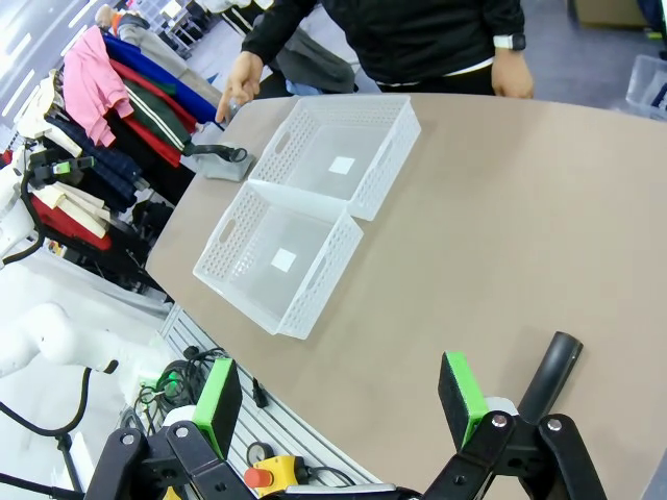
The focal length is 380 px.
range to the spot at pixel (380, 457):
0.42 m
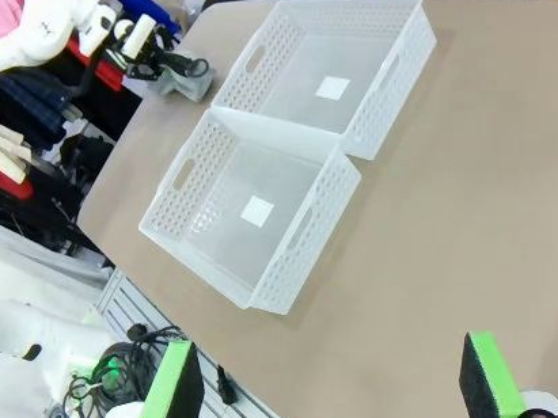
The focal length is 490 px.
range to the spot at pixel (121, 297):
1.07 m
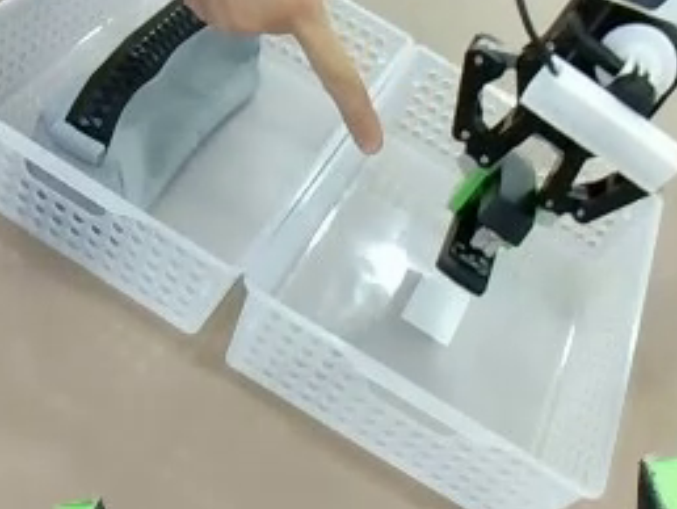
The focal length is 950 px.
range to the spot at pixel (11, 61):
0.56 m
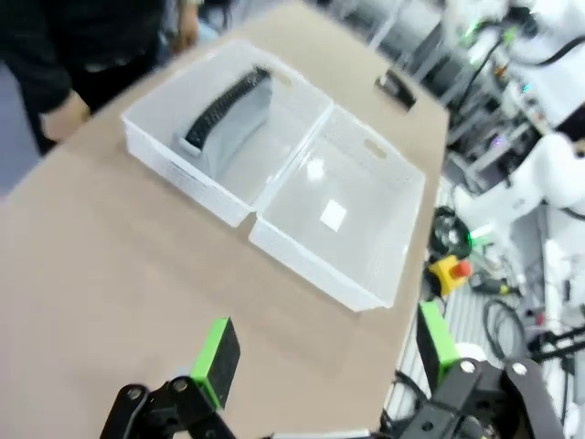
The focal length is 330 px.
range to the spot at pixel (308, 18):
0.82 m
